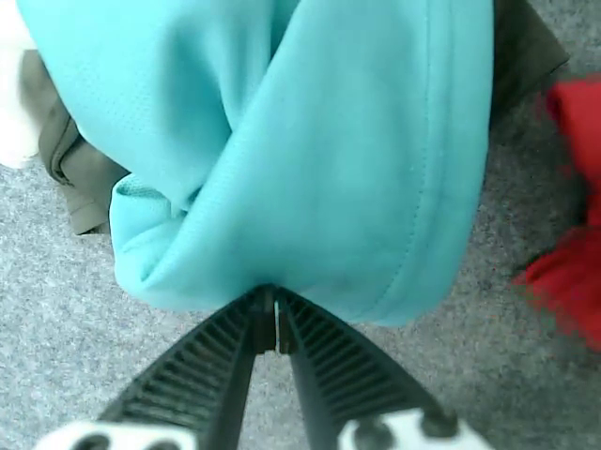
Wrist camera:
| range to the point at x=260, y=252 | 4 in |
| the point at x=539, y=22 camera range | 9 in |
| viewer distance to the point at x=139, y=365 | 11 in |
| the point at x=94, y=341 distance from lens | 11 in |
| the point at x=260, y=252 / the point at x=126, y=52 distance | 2 in |
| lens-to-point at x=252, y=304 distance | 5 in |
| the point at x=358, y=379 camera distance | 3 in |
